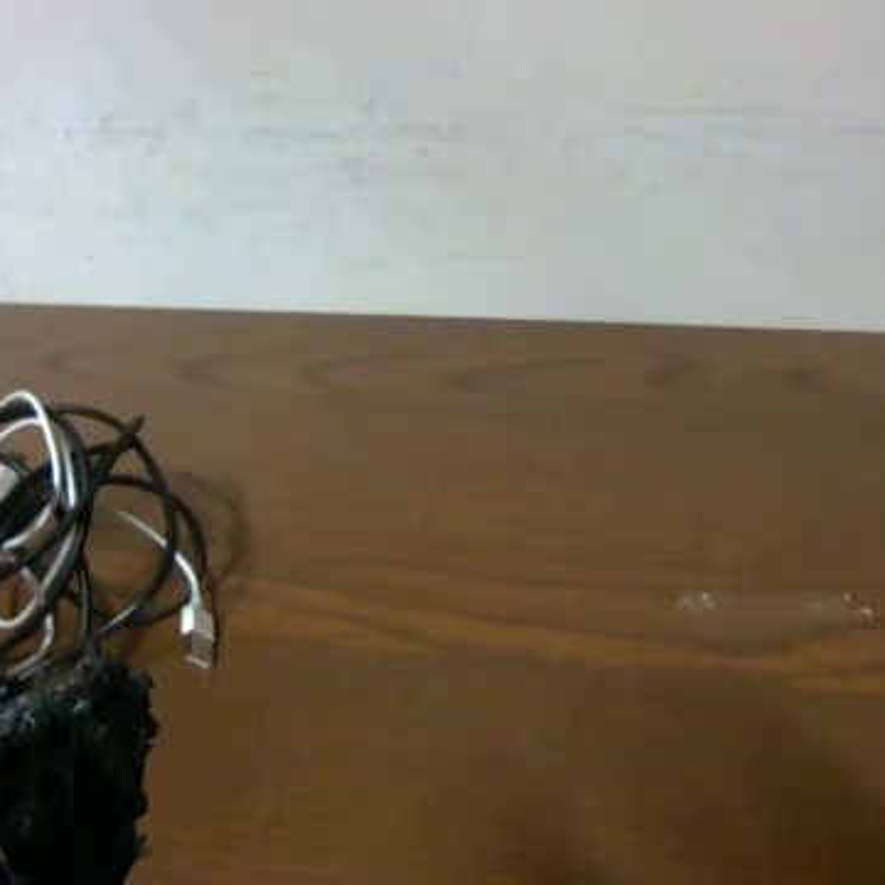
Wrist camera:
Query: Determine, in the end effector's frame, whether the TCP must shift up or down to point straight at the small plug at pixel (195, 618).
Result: down
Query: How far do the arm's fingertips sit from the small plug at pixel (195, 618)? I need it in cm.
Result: ~27.5 cm
